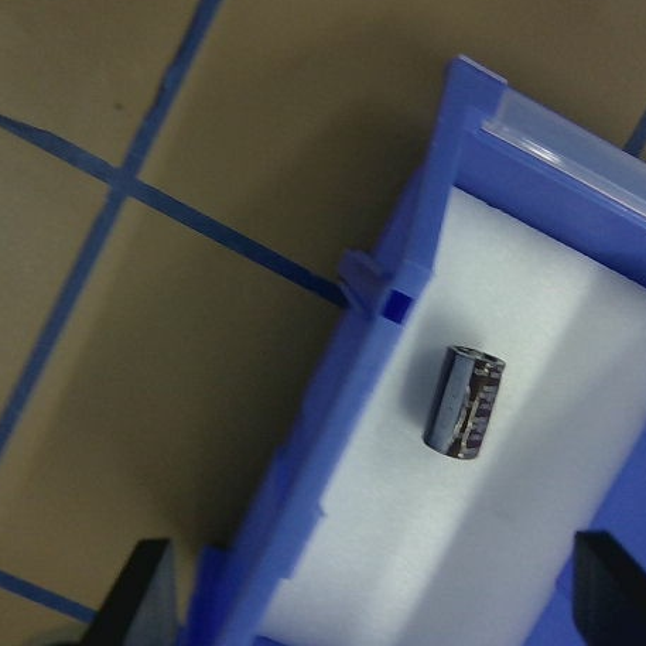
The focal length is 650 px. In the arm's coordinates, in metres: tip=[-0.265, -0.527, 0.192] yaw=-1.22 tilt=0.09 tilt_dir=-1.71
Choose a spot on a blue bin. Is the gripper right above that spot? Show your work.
Blue bin: pixel (331, 436)
Going straight down, the gripper lands at: (334, 431)
Error right in the picture ≈ -0.001 m
Error up in the picture ≈ -0.002 m
Picture right, in the arm's axes = (cos(yaw), sin(yaw)) = (cos(-1.22), sin(-1.22)) = (0.344, -0.939)
Picture up, in the arm's axes = (-sin(yaw), cos(yaw)) = (0.939, 0.344)
Move = error right · picture right + error up · picture up = -0.001 · (0.344, -0.939) + (-0.002) · (0.939, 0.344) = (-0.002, 0.000) m
Target = tip + move = (-0.265, -0.527) + (-0.002, 0.000) = (-0.267, -0.527) m
Distance to move = √((-0.002)² + 0.000²) = 0.002 m
Lined up (within 0.02 m)? 0.002 < 0.02, so yes
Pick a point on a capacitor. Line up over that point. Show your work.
Capacitor: pixel (465, 402)
Going straight down, the gripper lands at: (334, 431)
Error right in the picture ≈ 0.079 m
Error up in the picture ≈ -0.017 m, after correcting for the viewing angle (in raw pixels, the point is above the landing spot)
Picture right, in the arm's axes = (cos(yaw), sin(yaw)) = (cos(-1.22), sin(-1.22)) = (0.344, -0.939)
Picture up, in the arm's axes = (-sin(yaw), cos(yaw)) = (0.939, 0.344)
Move = error right · picture right + error up · picture up = 0.079 · (0.344, -0.939) + (-0.017) · (0.939, 0.344) = (0.011, -0.080) m
Target = tip + move = (-0.265, -0.527) + (0.011, -0.080) = (-0.254, -0.607) m
Distance to move = √(0.011² + (-0.080)²) = 0.081 m
Lined up before the move (within 0.02 m)? 0.081 ≥ 0.02, so no
